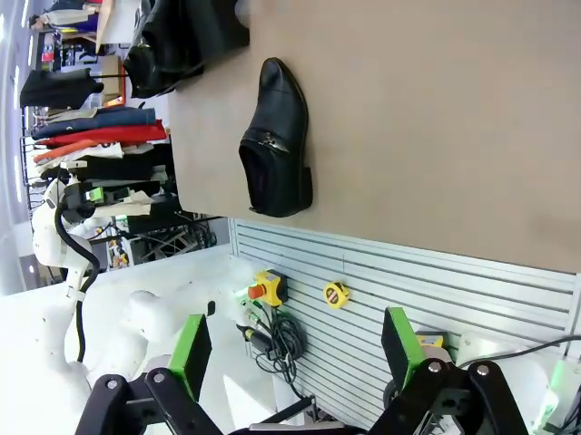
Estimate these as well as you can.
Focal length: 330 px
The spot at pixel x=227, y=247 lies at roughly 90.0 in from the camera.
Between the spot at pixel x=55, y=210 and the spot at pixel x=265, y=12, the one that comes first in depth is the spot at pixel x=265, y=12.
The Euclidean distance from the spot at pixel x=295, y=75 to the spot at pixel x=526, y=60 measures 14.6 in.
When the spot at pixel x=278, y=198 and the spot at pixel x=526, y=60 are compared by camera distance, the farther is the spot at pixel x=278, y=198.
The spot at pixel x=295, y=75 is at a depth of 20.6 in.
